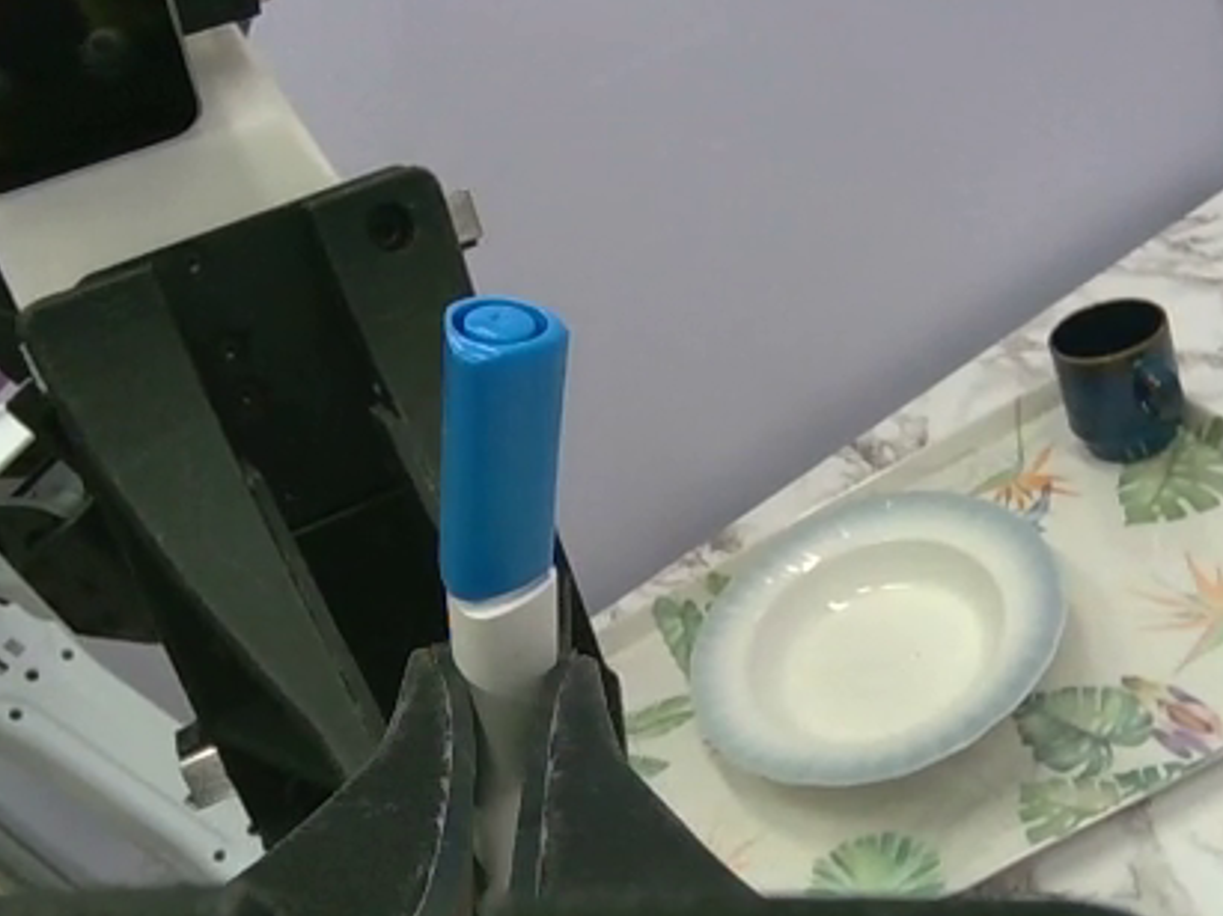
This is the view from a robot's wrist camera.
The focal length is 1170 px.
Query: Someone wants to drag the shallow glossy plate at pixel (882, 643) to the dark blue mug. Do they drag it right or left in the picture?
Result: right
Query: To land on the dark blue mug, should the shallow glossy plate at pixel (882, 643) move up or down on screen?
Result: up
